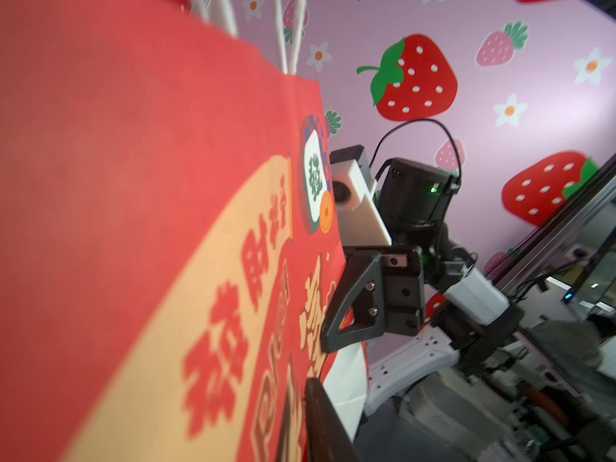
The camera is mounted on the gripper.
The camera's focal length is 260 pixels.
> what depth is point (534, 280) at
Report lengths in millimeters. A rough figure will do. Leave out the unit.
485
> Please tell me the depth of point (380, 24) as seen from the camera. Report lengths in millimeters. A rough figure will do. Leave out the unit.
609
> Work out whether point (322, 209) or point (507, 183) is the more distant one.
point (507, 183)
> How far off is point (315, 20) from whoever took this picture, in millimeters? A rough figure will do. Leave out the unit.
629
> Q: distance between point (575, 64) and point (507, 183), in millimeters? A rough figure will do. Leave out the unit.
225
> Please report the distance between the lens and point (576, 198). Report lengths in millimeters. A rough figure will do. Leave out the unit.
608
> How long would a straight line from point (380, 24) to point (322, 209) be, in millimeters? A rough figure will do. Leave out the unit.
632
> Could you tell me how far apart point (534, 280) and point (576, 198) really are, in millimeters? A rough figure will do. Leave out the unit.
255
